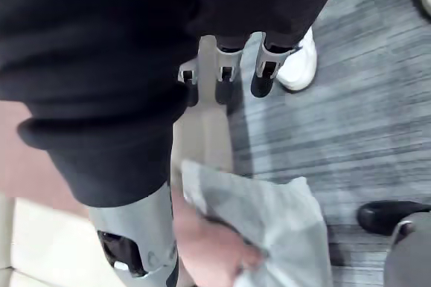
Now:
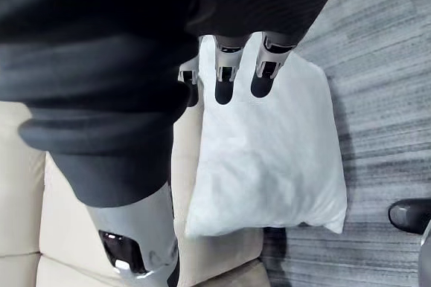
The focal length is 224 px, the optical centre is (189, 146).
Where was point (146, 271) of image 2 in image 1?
on the gripper
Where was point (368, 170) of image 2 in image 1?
[338, 175]
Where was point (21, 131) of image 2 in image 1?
on the gripper
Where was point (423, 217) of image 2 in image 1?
[391, 219]
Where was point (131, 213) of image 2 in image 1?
on the gripper
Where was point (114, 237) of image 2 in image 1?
on the gripper
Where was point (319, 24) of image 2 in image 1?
hidden
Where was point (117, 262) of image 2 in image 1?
on the gripper
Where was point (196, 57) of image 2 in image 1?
on the gripper
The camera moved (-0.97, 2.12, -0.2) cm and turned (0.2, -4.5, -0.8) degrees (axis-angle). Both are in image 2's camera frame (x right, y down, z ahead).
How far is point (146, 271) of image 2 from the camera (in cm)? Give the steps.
Same point in image 1: it moves with the camera, so can't triangulate
Estimated depth ≈ 7.5 cm
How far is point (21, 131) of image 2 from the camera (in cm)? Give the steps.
Same point in image 1: it moves with the camera, so can't triangulate
Estimated depth ≈ 6.3 cm
